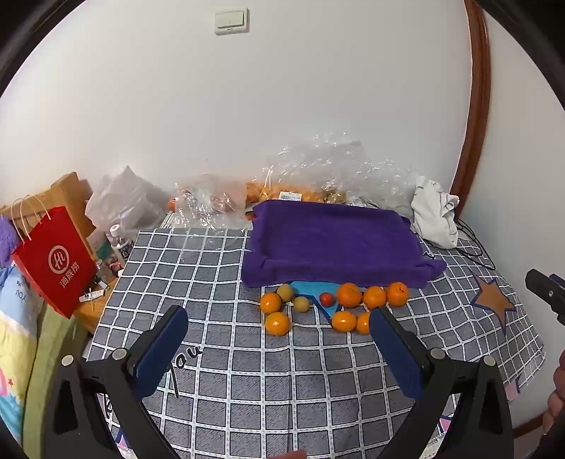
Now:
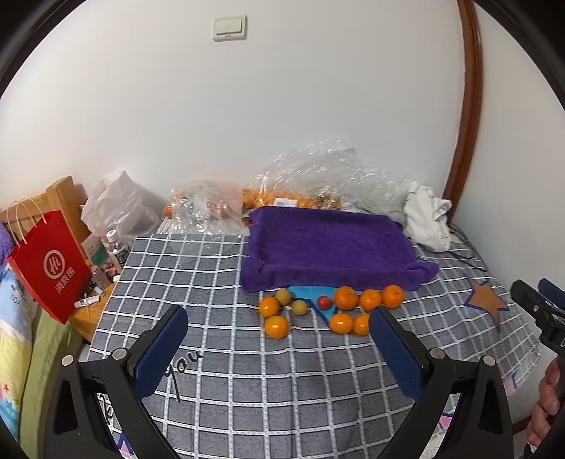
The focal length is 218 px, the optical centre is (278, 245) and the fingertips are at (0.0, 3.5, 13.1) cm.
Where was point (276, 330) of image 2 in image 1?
[277, 326]
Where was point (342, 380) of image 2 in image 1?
[343, 379]
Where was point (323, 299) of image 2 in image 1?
[326, 295]
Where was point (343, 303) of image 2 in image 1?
[346, 300]
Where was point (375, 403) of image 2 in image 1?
[375, 404]
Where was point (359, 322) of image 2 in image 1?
[362, 320]
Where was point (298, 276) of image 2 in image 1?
[301, 271]
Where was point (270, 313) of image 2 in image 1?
[271, 309]
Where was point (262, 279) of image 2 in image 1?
[265, 274]
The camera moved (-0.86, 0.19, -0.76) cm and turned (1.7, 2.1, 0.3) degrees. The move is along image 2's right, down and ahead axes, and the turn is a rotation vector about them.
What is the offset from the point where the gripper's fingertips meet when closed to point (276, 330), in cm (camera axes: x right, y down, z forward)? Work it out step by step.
Match in image 1: (277, 326)
Lens distortion: small
Without the rotation = (277, 326) rotated by (-1.7, -2.1, -0.3) degrees = (269, 334)
Parallax in x = 269 - 276 = -7 px, too small to triangulate
Depth by eye ~ 28.6 cm
Right of the camera ~ -0.3 cm
Down from the camera ~ 11.8 cm
Offset = (right, down, depth) - fingertips = (-0.3, 11.8, 28.6) - (0.0, 3.5, 13.1) = (-0.3, 8.3, 15.5) cm
Would closing now pinch that exact spot? no
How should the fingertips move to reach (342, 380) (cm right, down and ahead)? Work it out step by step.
Match in image 1: (343, 379)
Lens distortion: too large to triangulate
Depth by eye ~ 24.1 cm
Right of the camera ~ 8.5 cm
Down from the camera ~ 18.1 cm
Offset = (right, down, depth) - fingertips = (8.5, 18.1, 24.1) - (0.0, 3.5, 13.1) = (8.5, 14.6, 11.0) cm
Would closing now pinch that exact spot? no
